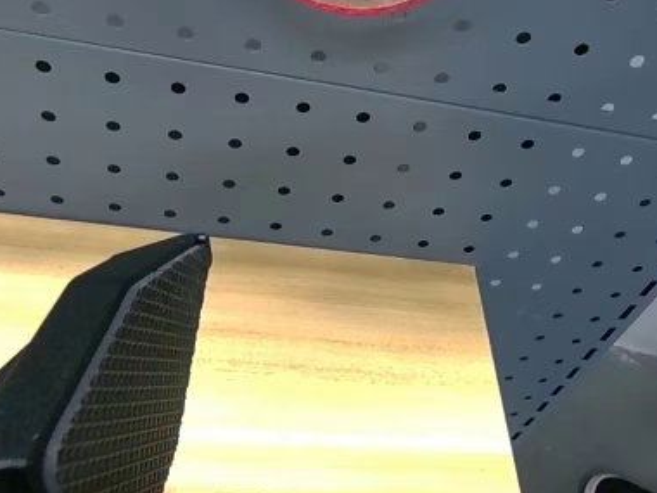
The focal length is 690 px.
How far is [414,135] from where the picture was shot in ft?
0.95

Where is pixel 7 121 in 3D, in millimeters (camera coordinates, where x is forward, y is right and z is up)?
(282, -131, 51)

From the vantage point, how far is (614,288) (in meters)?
0.42

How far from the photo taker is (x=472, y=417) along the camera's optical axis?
281 mm

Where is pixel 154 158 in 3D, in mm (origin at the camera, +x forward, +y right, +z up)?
(301, -76, 39)

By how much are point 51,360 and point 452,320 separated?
0.25 m

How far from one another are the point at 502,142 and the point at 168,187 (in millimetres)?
153

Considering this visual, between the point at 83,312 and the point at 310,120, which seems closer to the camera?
the point at 83,312

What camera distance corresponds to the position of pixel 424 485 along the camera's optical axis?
25.8 centimetres

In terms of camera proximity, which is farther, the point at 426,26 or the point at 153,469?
the point at 426,26

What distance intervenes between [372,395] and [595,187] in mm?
149

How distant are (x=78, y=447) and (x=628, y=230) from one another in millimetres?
348

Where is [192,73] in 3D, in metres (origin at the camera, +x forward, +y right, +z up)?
(0.262, -0.052, 0.067)

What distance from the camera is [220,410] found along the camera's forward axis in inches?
10.29

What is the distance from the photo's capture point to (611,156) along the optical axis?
0.30m

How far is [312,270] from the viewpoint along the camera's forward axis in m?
0.30

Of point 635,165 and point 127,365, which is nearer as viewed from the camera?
point 127,365

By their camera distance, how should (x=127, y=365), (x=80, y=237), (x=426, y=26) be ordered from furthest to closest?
(x=80, y=237) → (x=426, y=26) → (x=127, y=365)

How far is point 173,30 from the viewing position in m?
0.25

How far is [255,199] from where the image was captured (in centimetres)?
32.5

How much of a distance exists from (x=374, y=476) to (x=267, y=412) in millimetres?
47

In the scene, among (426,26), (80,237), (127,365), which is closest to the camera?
(127,365)

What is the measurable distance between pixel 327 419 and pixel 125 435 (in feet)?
0.66
